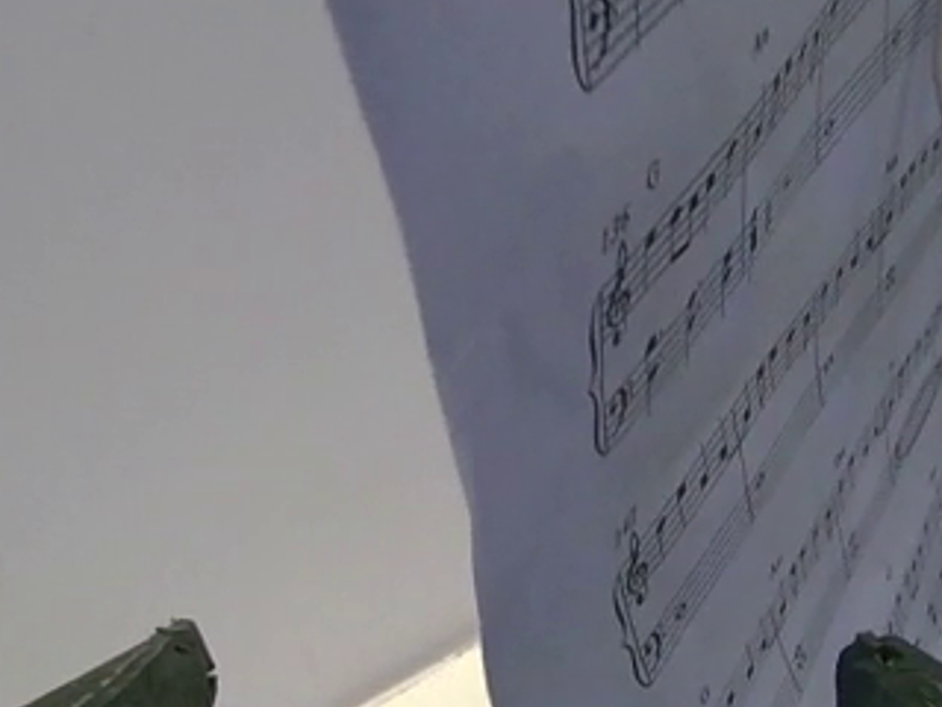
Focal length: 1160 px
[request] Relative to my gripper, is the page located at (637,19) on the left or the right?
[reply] right
